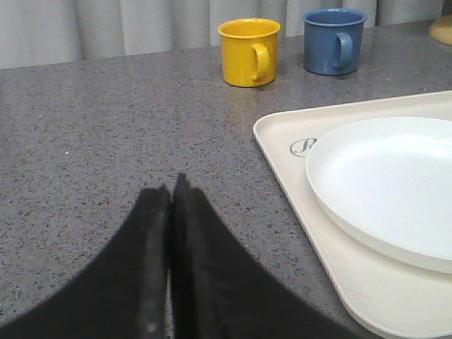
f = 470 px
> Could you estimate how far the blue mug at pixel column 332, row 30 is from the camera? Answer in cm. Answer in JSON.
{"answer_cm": 56}
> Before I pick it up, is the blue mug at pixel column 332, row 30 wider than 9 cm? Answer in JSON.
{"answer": false}
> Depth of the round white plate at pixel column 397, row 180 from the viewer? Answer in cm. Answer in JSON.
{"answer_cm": 39}
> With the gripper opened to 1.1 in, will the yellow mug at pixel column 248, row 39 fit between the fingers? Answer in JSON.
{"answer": false}
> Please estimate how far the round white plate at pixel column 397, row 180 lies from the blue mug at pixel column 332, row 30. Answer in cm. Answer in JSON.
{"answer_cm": 23}
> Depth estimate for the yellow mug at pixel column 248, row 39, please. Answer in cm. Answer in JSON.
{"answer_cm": 55}
